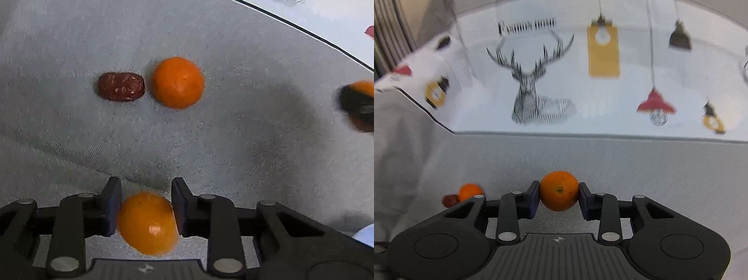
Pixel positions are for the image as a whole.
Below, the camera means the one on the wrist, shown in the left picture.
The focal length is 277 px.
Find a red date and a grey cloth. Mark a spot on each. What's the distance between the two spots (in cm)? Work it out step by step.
Red date: at (121, 86), depth ≈ 19.2 cm
Grey cloth: at (7, 53), depth ≈ 20.3 cm
Offset in the image plane ≈ 10.2 cm
Depth offset = 20.3 - 19.2 = 1.1 cm
Total distance = √(offset in the image plane² + depth offset²) = √(10.2² + 1.1²) = 10.3 cm
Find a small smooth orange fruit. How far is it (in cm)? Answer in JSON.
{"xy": [148, 223], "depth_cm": 12.6}
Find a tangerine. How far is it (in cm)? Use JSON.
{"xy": [177, 81], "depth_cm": 18.9}
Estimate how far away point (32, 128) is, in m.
0.19
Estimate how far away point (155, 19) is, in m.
0.24
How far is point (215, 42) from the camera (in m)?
0.24
